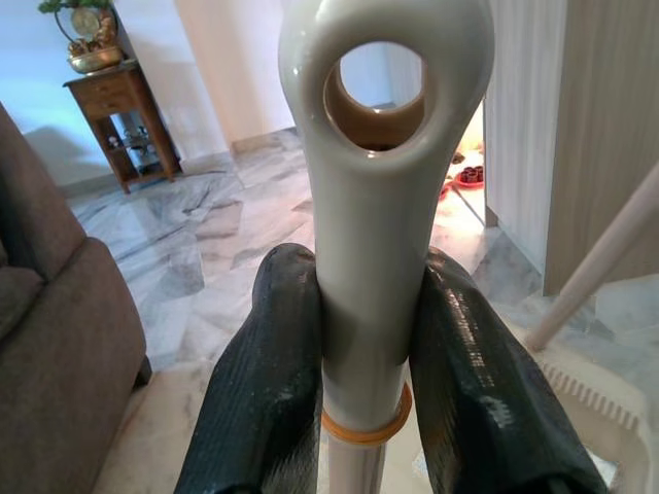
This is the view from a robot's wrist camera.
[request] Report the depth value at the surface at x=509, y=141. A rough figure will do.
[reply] I'd estimate 1.12 metres.
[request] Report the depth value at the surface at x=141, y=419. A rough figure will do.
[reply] I'd estimate 1.05 metres.
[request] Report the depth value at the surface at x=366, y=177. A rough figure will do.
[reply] I'd estimate 0.06 metres.
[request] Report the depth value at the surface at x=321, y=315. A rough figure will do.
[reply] I'd estimate 0.08 metres.
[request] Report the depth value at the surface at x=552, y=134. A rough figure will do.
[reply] I'd estimate 0.89 metres.
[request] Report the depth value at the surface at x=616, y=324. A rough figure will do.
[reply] I'd estimate 0.98 metres.
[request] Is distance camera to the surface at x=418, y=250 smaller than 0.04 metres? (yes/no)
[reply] no
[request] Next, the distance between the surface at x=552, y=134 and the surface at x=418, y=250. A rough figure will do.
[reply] 0.96 metres or so.
